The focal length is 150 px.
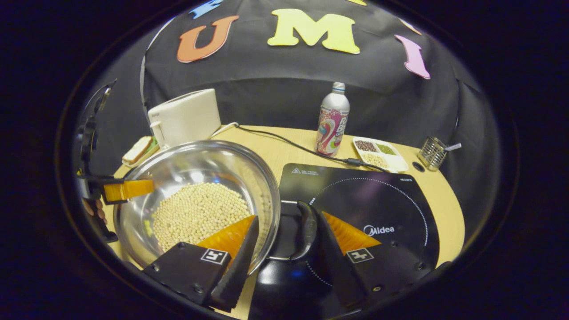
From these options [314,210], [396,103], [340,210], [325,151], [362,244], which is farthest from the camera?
[396,103]

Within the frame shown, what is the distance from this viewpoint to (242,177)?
0.203m

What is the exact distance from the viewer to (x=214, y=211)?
7.30 inches

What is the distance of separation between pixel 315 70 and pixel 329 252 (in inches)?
22.84

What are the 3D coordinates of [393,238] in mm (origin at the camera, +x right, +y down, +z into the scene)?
(141, 110, 120)

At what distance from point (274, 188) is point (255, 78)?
52.2 cm

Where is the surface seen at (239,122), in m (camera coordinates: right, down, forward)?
(-0.204, -0.206, 0.598)

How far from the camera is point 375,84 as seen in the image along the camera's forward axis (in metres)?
0.398

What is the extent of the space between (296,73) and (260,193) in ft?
1.653

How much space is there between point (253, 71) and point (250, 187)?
510 mm

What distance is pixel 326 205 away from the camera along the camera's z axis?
0.175m

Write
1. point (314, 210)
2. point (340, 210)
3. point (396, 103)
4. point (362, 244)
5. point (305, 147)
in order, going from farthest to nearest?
point (396, 103) → point (305, 147) → point (340, 210) → point (314, 210) → point (362, 244)

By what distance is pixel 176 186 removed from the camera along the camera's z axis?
211 millimetres

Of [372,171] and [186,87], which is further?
[186,87]

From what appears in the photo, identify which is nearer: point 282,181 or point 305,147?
point 282,181

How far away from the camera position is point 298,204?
15.4 centimetres

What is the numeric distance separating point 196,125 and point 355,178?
0.400 m

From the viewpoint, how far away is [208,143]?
22.2cm

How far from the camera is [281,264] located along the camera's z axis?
111 millimetres

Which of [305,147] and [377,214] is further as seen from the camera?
[305,147]

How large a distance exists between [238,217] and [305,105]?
0.507m

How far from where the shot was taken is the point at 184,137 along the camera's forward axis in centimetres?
28.6

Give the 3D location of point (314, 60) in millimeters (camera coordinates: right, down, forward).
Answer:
(108, -430, 390)
